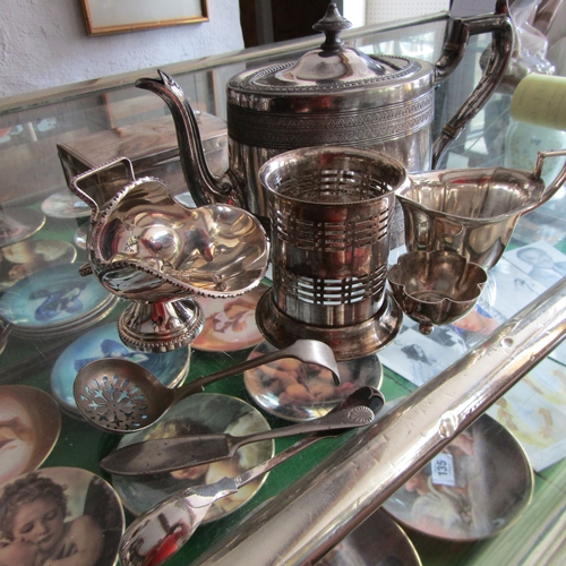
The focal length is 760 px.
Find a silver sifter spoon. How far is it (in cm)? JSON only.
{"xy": [152, 399], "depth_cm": 47.0}
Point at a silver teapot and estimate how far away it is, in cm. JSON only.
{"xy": [333, 105], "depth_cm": 52.3}
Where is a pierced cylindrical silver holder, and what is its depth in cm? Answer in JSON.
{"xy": [329, 234], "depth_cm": 45.5}
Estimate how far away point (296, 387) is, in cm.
48.6
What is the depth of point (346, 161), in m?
0.507
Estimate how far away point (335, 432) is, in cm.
43.1
